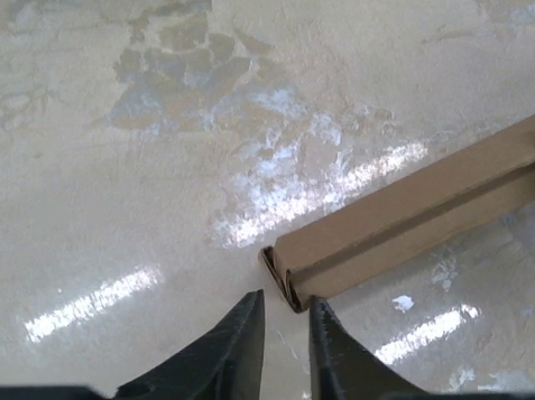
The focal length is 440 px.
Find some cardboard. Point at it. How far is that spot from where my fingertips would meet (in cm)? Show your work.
Where the fingertips would meet: at (285, 305), depth ~ 14.8 cm
Cardboard: at (506, 170), depth ~ 14.9 cm
Forward = object depth - fingertip depth = 14.9 - 14.8 = 0.1 cm
Right of the fingertips ~ 7.5 cm
Down from the fingertips ~ -4.6 cm
Total distance = sqrt(forward**2 + right**2 + down**2) = sqrt(0.1**2 + 7.5**2 + (-4.6)**2) = 8.8 cm
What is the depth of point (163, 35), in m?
0.243
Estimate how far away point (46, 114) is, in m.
0.231
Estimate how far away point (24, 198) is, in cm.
22.4
